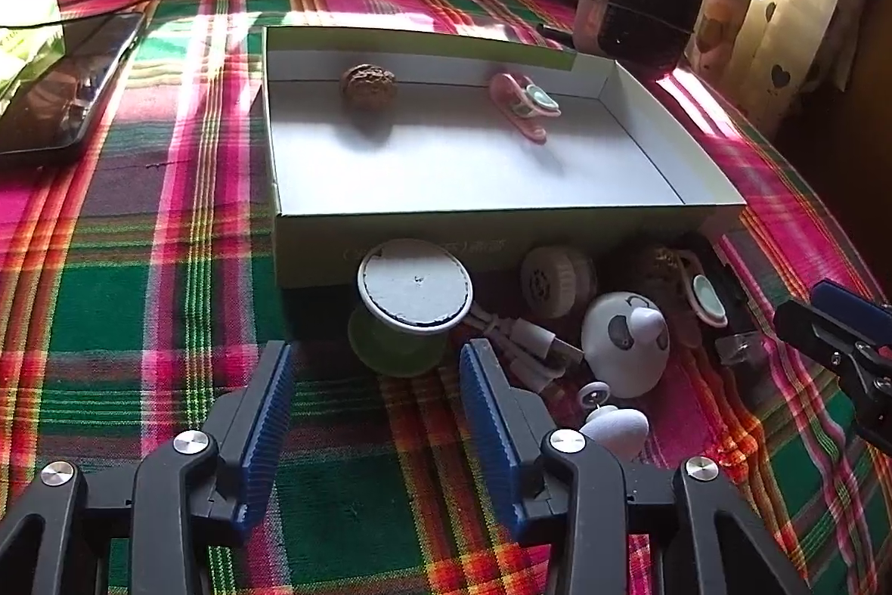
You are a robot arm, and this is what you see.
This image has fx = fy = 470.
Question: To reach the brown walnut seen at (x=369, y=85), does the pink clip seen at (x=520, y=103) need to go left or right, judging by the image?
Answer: left

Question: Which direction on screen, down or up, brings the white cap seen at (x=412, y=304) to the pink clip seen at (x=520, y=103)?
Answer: up

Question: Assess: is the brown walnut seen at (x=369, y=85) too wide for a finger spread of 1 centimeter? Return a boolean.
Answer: true

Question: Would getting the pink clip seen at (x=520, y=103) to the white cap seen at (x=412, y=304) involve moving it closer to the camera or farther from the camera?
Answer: closer

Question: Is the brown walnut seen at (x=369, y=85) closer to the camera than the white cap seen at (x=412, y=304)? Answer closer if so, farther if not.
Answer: farther

